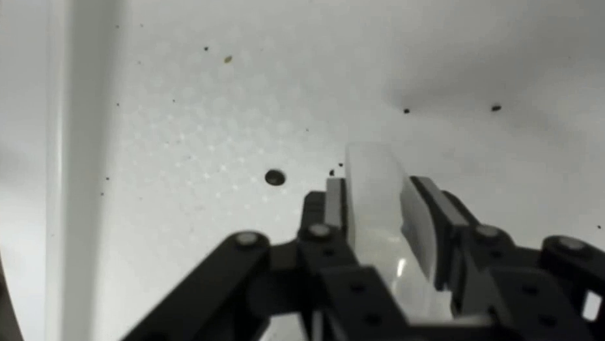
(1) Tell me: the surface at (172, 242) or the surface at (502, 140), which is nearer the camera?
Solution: the surface at (502, 140)
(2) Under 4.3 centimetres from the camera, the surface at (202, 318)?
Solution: no
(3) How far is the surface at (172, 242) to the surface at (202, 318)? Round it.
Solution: 19 centimetres
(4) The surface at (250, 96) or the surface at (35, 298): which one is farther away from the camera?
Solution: the surface at (35, 298)
